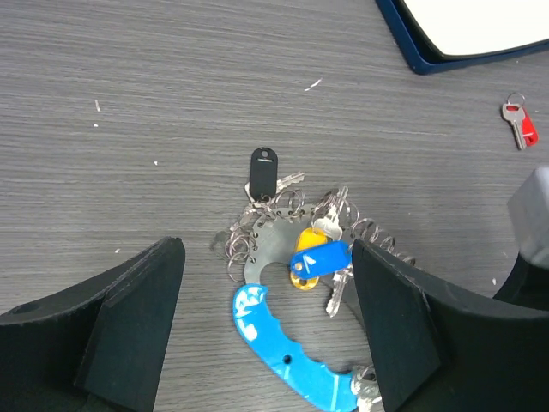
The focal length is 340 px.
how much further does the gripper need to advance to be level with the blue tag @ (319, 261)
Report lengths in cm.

5 centimetres

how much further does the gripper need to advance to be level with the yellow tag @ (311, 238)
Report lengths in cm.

7 centimetres

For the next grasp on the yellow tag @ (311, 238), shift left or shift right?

right

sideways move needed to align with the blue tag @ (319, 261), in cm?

right 4 centimetres

